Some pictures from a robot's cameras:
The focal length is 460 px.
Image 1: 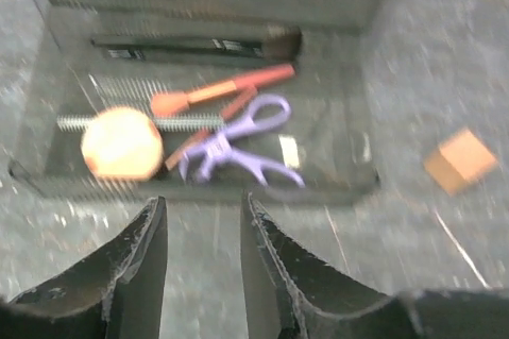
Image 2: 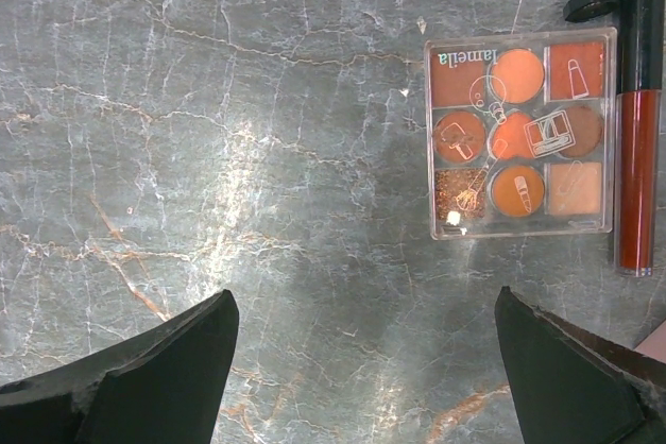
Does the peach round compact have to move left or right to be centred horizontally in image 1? Right
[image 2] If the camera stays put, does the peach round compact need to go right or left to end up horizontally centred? Left
